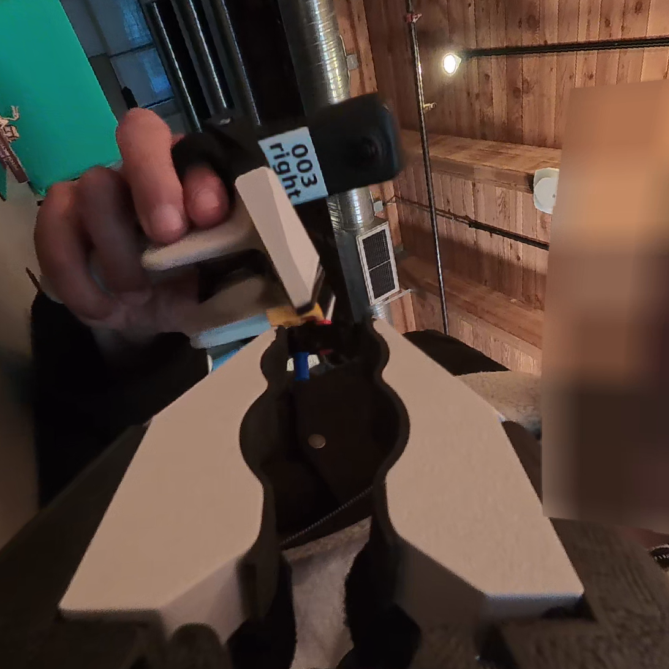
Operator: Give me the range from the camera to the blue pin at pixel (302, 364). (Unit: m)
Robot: 0.159 metres.
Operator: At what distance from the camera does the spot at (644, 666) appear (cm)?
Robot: Maybe 5.5 centimetres.
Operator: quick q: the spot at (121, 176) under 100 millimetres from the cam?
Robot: No
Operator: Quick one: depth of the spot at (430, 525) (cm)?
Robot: Estimated at 7.2 centimetres.
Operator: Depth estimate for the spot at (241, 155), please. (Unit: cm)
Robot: Roughly 19.5 centimetres from the viewpoint.
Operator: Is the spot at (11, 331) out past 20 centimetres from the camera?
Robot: Yes
